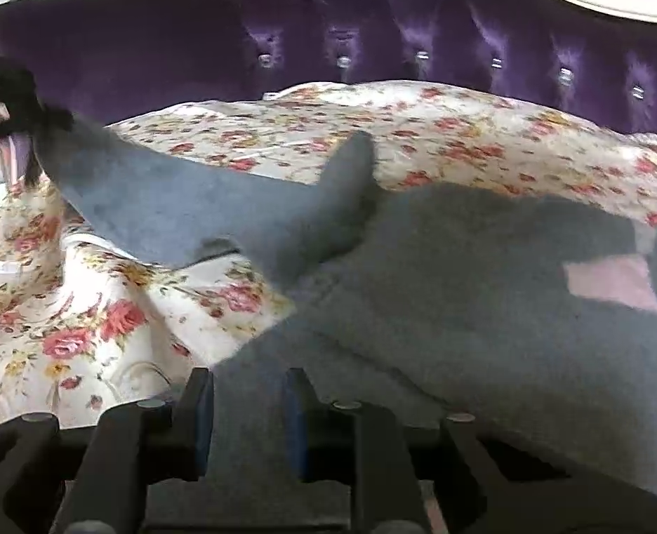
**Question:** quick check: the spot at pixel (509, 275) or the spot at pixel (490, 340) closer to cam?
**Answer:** The spot at pixel (490, 340).

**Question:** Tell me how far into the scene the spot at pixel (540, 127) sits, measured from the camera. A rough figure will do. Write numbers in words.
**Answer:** Forty-five centimetres.

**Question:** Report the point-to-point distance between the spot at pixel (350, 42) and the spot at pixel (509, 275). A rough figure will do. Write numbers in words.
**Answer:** Fifty centimetres.

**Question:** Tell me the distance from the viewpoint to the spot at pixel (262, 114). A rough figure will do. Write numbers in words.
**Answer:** Fifty-four centimetres.

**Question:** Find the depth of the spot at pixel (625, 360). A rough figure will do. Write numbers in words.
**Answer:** Twenty centimetres.

